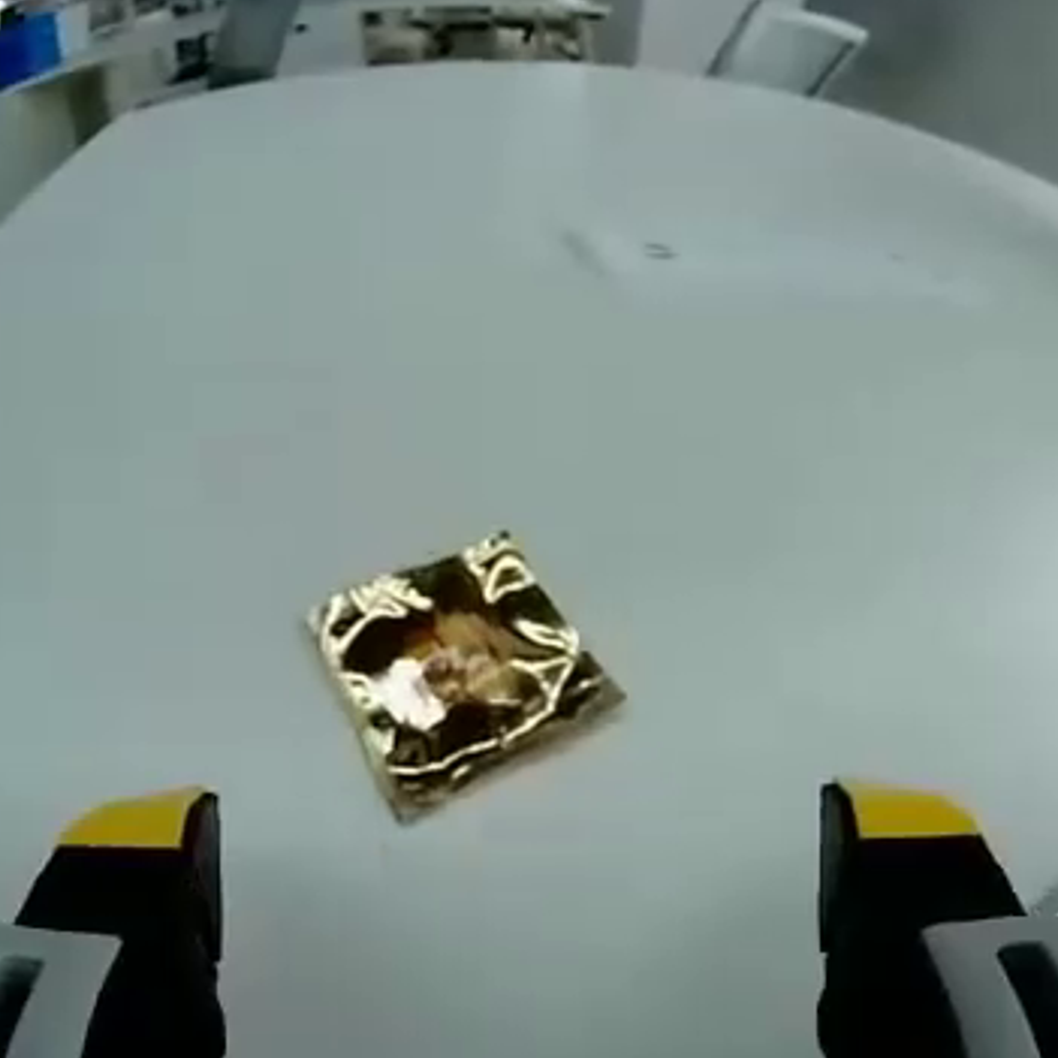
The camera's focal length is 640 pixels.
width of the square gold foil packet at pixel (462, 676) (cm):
6
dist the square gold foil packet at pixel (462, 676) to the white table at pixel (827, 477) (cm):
15
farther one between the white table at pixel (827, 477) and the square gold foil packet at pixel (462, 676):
white table
